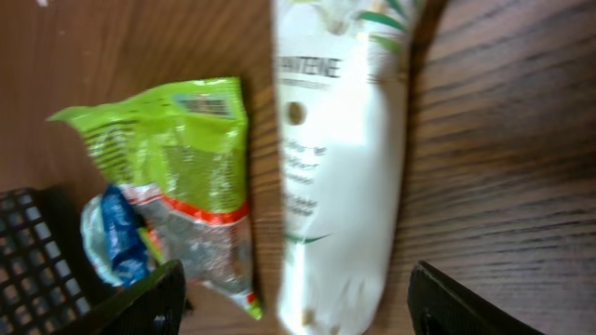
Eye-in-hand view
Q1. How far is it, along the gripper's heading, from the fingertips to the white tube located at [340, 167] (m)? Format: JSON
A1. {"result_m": 0.030}

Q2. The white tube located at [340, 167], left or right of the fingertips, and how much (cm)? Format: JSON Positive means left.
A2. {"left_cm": -1.7}

